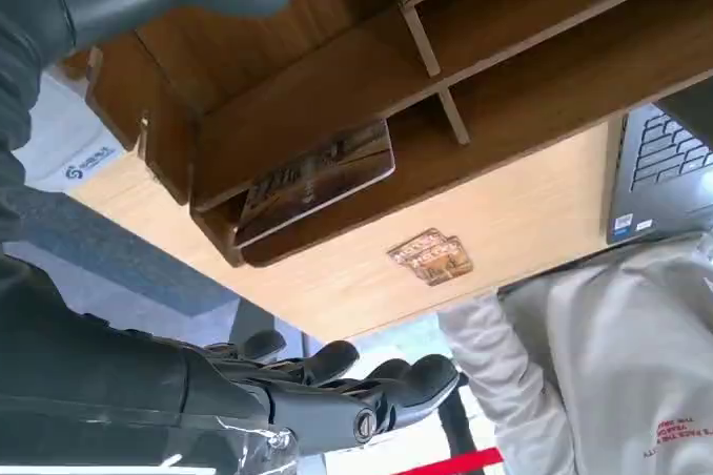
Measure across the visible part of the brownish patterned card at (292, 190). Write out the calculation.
True span ≈ 5.6 cm
Endpoints: (239, 217), (391, 142)
Span in pixels = √((391 - 239)² + (217 - 142)²) = 169 px
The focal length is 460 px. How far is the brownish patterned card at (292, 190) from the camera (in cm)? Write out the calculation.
Distance = focal length · true span / span in pixels = 460 · 5.6 / 169 = 15.2 cm
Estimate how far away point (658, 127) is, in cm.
35.8
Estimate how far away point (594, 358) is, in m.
0.79
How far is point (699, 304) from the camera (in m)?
0.78
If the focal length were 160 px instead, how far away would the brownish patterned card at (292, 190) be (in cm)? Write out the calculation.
Distance = focal length · true span / span in pixels = 160 · 5.6 / 169 = 5.3 cm
